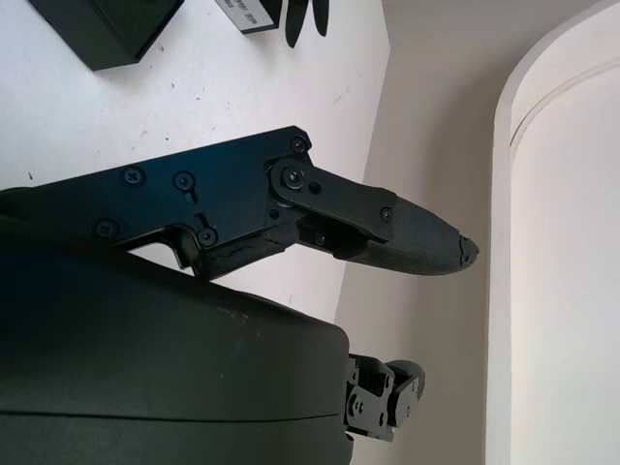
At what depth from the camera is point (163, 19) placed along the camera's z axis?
0.226 meters

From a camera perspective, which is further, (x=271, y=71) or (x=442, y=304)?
(x=442, y=304)

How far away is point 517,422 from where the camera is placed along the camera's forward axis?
2.021ft

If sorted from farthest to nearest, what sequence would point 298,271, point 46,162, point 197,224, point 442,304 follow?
point 442,304, point 298,271, point 46,162, point 197,224

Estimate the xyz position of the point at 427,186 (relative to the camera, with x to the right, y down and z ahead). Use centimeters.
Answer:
(23.6, -10.2, 82.2)

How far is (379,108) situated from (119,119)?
2.600ft

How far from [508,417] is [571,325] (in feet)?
0.743

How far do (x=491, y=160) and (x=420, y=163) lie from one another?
174mm

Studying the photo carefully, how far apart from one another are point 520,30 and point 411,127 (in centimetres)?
37.3

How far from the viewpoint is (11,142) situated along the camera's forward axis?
7.68 inches

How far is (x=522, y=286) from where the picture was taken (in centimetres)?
69.4

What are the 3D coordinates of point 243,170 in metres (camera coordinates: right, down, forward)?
(-0.017, -0.014, 0.085)

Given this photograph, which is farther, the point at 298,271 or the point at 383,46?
the point at 383,46

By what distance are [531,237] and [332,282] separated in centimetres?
39.0

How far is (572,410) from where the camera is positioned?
602mm

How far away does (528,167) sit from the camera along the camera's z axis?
0.782m

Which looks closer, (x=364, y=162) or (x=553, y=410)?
(x=553, y=410)

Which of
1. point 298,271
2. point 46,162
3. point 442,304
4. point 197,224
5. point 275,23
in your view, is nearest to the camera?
point 197,224

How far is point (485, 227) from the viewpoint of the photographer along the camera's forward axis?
74.8 cm

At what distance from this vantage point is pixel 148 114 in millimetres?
276

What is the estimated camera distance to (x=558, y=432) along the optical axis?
596 millimetres

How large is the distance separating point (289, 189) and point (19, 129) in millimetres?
191

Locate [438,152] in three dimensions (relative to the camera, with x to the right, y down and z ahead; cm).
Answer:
(26.8, -18.1, 84.8)
